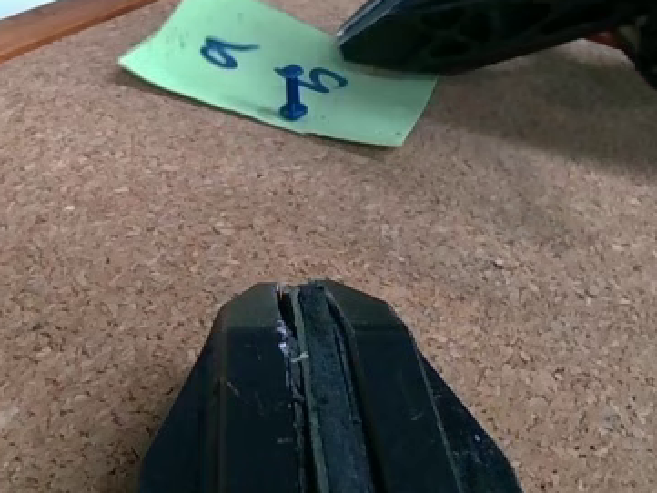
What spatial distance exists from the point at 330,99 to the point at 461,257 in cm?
6.6

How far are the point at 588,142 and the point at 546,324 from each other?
7.6 cm

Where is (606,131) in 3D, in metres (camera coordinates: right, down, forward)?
(0.074, -0.031, 0.204)

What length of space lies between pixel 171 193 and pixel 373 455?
0.329 ft

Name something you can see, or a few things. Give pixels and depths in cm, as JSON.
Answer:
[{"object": "blue pin", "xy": [293, 86], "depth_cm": 19.1}]

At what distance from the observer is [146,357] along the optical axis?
0.117 metres

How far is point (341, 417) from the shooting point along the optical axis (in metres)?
0.068

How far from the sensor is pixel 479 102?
207 millimetres

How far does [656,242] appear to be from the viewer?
0.543ft

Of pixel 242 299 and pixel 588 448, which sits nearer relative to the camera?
pixel 242 299

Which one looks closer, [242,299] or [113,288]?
[242,299]

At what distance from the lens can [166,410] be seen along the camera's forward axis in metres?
0.109

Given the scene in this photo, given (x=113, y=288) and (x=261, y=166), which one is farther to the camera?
(x=261, y=166)

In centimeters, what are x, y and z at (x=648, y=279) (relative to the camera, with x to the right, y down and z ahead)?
(6.4, 0.7, 15.5)

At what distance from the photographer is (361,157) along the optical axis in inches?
6.92

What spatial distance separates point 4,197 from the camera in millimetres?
143

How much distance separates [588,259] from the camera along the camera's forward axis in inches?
6.18

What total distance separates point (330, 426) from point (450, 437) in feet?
0.038
